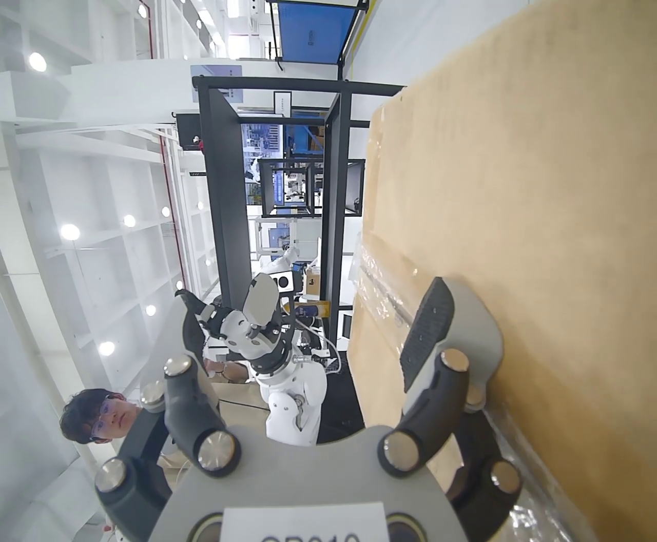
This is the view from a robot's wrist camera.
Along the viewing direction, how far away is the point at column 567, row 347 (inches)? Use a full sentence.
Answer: Seen from the camera, the point at column 567, row 347 lies at a depth of 2.5 in.
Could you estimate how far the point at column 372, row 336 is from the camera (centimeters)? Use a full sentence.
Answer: The camera is separated from the point at column 372, row 336 by 20.5 cm.
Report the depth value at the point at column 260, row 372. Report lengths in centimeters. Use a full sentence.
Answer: The point at column 260, row 372 has a depth from the camera of 35.4 cm.
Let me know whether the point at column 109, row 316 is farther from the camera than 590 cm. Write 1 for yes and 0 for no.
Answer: 0
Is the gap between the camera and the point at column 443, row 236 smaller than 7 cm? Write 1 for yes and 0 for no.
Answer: 0
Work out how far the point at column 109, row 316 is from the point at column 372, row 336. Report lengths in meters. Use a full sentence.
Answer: Measured point to point, the point at column 109, row 316 and the point at column 372, row 336 are 4.568 m apart.
